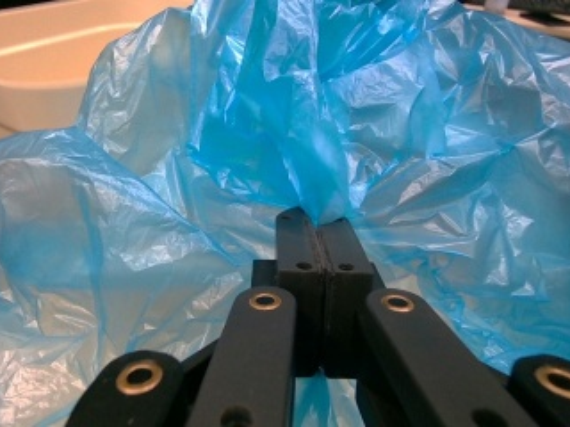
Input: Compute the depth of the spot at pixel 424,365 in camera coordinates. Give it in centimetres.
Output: 5.8 cm
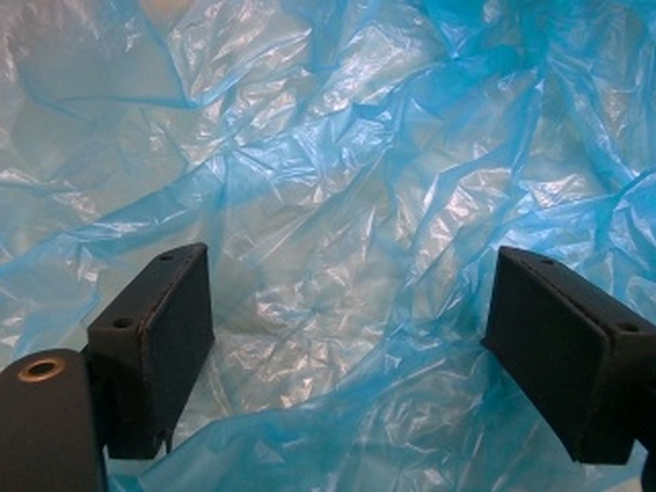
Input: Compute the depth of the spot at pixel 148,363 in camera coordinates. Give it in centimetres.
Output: 6.5 cm
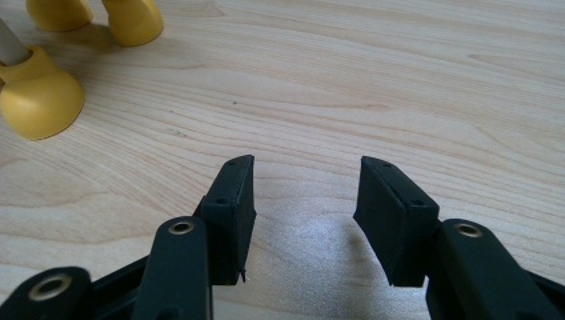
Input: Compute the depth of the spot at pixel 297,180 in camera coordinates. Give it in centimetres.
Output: 13.1 cm
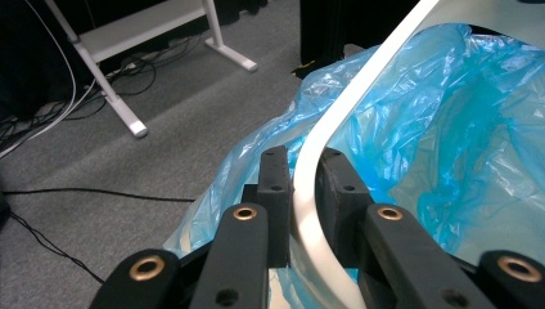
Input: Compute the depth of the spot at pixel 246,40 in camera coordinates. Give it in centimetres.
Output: 192.3 cm
